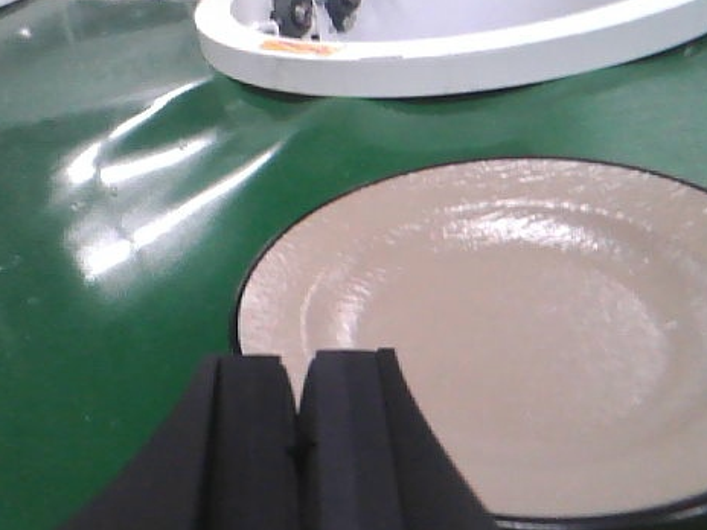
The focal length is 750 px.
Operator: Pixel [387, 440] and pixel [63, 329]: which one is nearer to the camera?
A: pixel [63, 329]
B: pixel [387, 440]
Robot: B
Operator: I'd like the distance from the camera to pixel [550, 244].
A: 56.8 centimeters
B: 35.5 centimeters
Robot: B
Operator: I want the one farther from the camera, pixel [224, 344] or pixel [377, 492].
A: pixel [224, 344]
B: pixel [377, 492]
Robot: A
